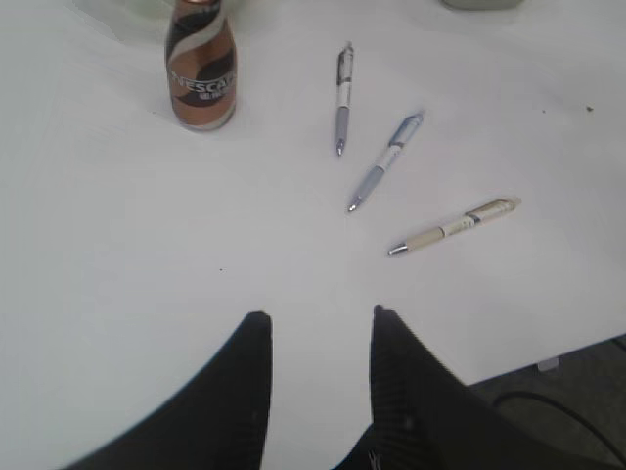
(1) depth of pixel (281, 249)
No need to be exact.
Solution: roughly 41 centimetres
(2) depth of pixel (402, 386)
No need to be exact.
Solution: roughly 9 centimetres
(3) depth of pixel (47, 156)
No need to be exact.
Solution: roughly 41 centimetres
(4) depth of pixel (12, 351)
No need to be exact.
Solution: roughly 34 centimetres
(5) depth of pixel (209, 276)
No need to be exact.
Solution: roughly 39 centimetres
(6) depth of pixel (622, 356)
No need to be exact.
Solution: roughly 119 centimetres
